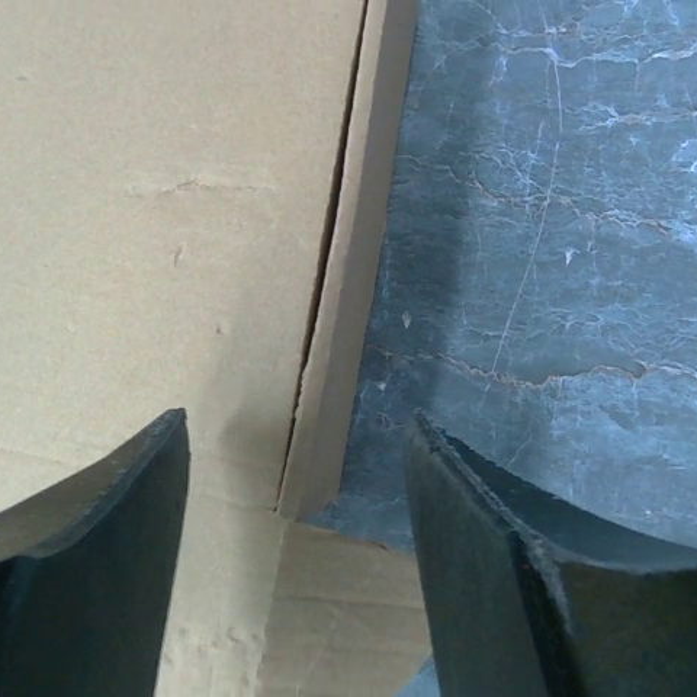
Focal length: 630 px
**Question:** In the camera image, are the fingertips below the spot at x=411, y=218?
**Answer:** Yes.

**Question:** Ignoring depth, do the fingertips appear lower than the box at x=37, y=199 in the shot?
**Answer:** Yes.

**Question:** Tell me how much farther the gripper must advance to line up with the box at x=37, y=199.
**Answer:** 7.2 centimetres ahead.

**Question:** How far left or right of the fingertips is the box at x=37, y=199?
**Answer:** Around 7.8 centimetres to the left.

